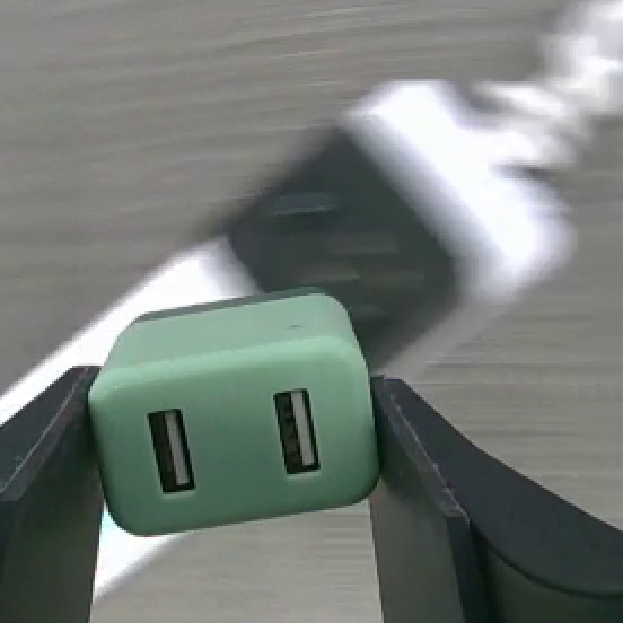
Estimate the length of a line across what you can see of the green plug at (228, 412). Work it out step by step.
True span ≈ 4.0 cm
Edge pixels: (92, 434), (371, 391)
Apparent span = √((371 − 92)² + (434 − 391)²) = 282 px
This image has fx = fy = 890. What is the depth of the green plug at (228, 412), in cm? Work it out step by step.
Distance from the camera = focal length × true span ÷ apparent span = 890 × 4.0 ÷ 282 = 12.6 cm
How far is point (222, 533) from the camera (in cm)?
32.6
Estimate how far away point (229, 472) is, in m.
0.125
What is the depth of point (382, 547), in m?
0.130
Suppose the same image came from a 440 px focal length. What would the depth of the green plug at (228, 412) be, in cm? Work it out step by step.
Distance from the camera = focal length × true span ÷ apparent span = 440 × 4.0 ÷ 282 = 6.2 cm
